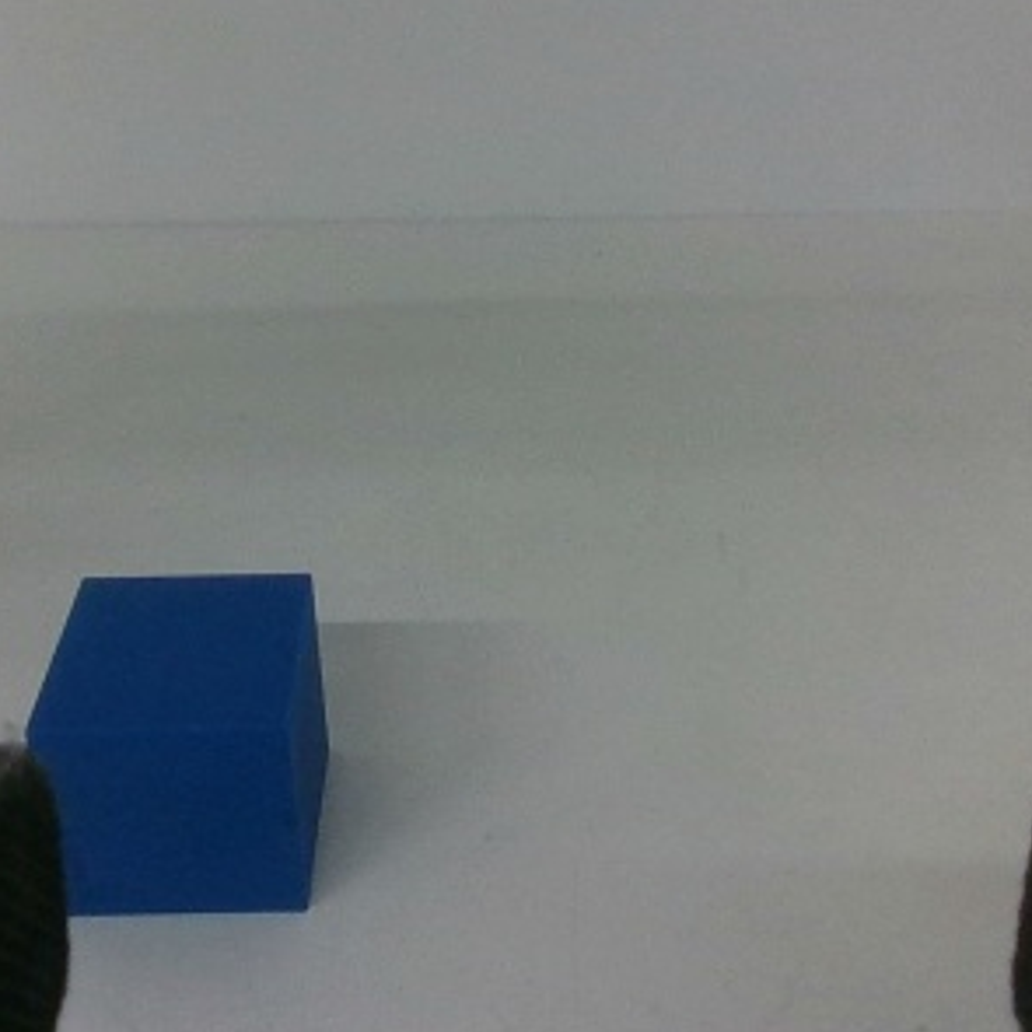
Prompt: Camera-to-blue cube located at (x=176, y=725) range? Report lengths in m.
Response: About 0.289 m.

